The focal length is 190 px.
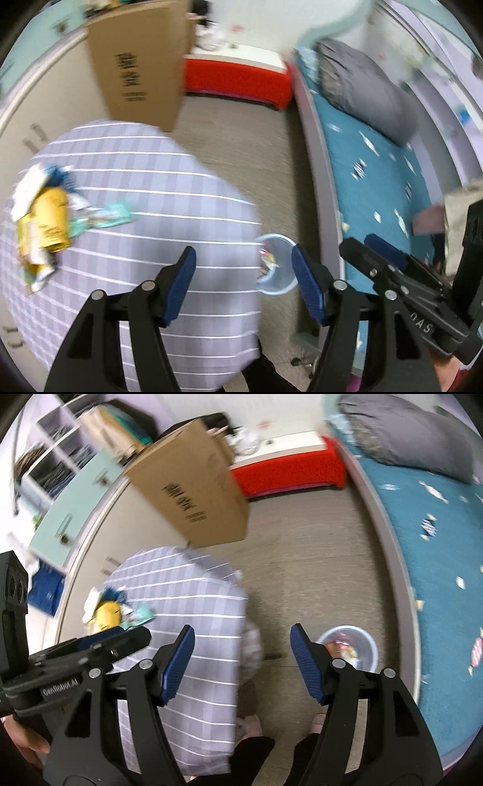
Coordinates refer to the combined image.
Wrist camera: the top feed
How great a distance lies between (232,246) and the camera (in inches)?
9.70

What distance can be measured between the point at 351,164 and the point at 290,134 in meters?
0.66

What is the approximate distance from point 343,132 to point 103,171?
1.04 metres

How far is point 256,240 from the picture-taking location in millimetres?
258

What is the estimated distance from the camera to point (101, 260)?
196 mm

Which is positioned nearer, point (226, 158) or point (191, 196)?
point (191, 196)

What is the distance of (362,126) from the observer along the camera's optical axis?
3.077 ft

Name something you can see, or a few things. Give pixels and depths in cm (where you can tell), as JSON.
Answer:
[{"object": "grey checked cloth", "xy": [169, 217], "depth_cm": 24.0}, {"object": "red bench", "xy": [239, 82], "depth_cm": 109.9}, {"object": "small blue-white bin", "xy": [276, 265], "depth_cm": 88.2}, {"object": "yellow packet", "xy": [50, 225]}, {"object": "teal-covered bed", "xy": [377, 187], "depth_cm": 77.4}]

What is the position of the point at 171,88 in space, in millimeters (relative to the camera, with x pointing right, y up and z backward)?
(-383, 600, -800)

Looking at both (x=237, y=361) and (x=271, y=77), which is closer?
(x=237, y=361)

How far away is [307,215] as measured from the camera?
1.11 m

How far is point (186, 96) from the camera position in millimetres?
1237

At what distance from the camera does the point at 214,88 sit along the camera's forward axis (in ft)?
3.78

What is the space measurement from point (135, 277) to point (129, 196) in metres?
0.12

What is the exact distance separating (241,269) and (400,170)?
4.317 feet

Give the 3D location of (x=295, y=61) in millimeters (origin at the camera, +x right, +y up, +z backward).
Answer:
(411, 1099, -1111)

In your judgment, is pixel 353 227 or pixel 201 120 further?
pixel 201 120

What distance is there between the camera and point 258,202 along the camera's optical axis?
3.500 ft
